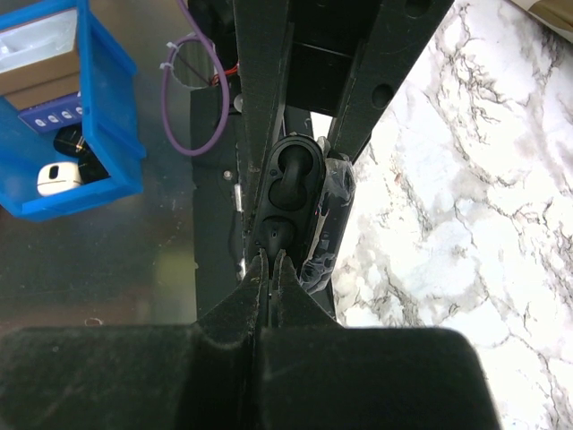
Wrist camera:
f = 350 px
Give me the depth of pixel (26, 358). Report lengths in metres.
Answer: 0.032
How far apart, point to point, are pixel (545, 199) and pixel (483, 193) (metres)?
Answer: 0.064
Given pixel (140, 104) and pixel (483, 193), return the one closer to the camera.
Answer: pixel (483, 193)
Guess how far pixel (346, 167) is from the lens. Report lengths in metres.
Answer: 0.135
